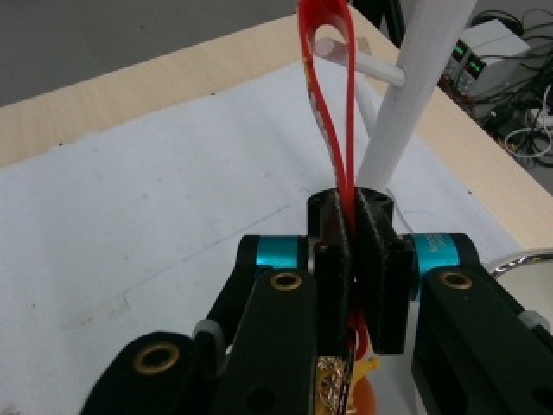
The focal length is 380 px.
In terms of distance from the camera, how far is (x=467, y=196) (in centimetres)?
27.9

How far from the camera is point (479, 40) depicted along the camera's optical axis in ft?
3.778

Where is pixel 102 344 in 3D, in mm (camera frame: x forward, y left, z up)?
(233, 103, -82)

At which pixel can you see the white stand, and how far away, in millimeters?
[424, 85], 155 millimeters

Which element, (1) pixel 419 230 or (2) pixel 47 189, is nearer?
(1) pixel 419 230

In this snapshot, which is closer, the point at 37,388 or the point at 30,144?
the point at 37,388

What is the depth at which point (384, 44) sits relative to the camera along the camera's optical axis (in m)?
0.398

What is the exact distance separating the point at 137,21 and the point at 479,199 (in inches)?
55.32

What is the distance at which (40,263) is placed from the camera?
25.8 centimetres

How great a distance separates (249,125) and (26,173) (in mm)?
170

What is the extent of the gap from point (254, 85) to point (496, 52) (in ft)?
3.706

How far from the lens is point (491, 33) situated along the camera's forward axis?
117.0 cm

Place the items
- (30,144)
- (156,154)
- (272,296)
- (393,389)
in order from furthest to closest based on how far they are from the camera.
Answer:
(30,144)
(156,154)
(393,389)
(272,296)

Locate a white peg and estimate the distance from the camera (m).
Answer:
(377, 70), 0.145 m

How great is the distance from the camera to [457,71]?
1200 mm

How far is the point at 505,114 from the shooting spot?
1.181m

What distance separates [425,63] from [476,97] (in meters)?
1.280

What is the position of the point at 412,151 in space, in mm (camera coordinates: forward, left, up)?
(304, -113, 47)

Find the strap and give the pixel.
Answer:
[327, 95]

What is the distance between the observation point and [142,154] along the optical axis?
30.2 cm
